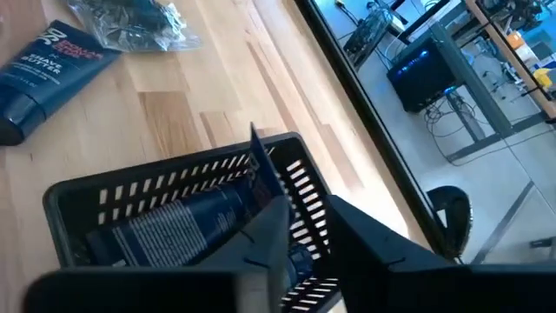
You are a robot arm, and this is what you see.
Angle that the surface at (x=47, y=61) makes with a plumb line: 74°
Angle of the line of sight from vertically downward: 44°
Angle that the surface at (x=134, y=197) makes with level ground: 67°
